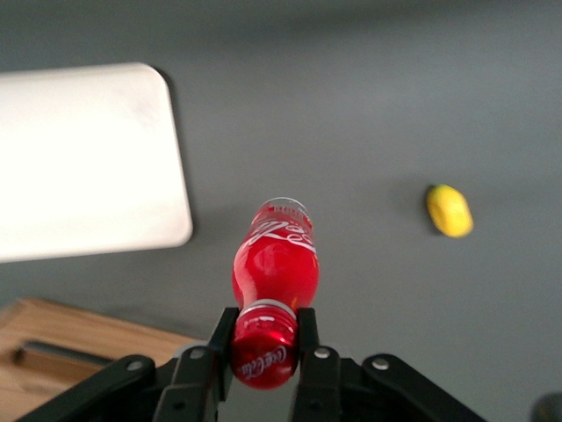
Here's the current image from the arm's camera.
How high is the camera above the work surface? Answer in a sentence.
It's 19.8 inches up.
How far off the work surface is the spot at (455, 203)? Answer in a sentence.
Its height is 1.7 inches.
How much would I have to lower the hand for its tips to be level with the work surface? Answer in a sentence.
The drop is 14.6 inches.
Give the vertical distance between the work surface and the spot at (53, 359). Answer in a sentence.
It's 4.5 inches up.
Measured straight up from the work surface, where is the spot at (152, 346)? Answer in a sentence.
Its height is 1.7 inches.
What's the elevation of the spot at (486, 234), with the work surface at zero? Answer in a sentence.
It's 0.0 inches up.
